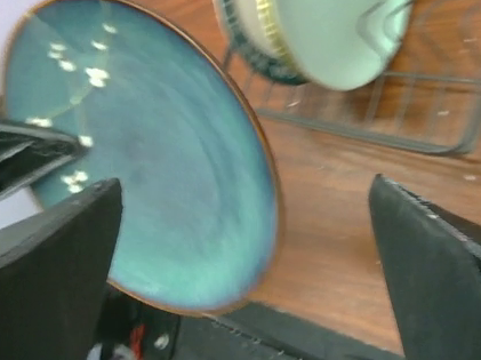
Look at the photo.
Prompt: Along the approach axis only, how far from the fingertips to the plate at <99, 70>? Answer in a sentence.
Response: To be level with the plate at <99, 70>, the gripper must still advance 12.1 centimeters.

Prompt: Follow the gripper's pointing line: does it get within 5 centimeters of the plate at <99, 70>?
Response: No.

